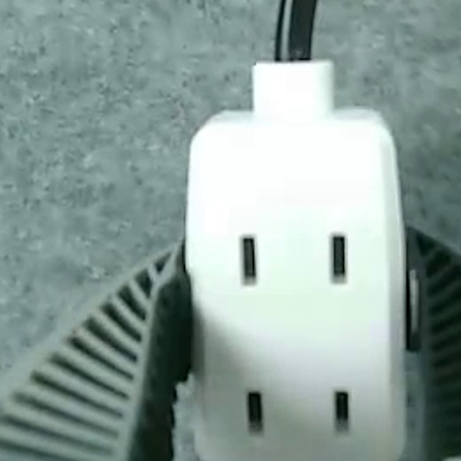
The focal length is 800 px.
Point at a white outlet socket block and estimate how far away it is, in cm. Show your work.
Pixel: (290, 212)
Edge pixels: (186, 264), (405, 264)
Size in the image = 405 - 186 = 219 px
Real size ≈ 3.0 cm
Depth = focal length · real size / size in the image = 800 · 3.0 / 219 = 11.0 cm
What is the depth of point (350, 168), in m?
0.11
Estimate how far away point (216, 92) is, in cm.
20.1
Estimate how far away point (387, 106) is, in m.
0.20
